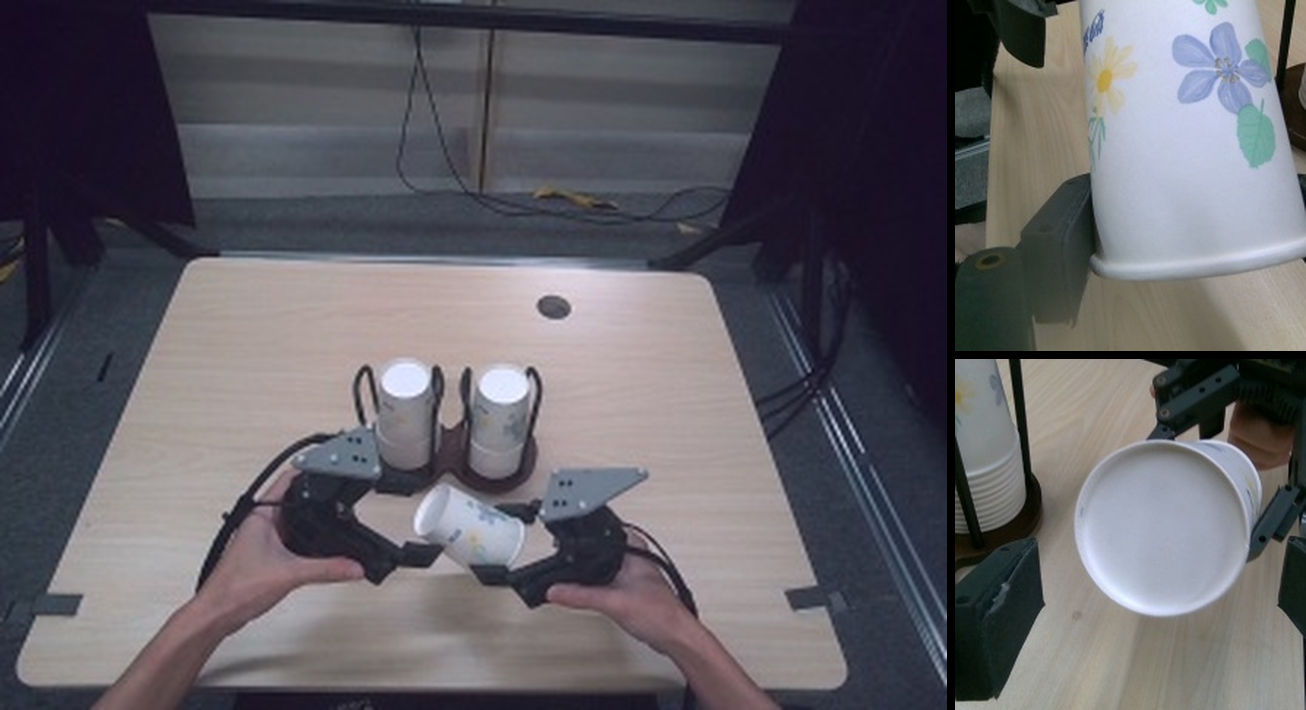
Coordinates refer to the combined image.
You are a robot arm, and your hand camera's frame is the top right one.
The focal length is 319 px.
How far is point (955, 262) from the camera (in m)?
0.259
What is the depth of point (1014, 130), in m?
0.265
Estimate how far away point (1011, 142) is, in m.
0.256
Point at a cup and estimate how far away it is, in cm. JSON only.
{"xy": [1188, 132], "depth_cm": 5.9}
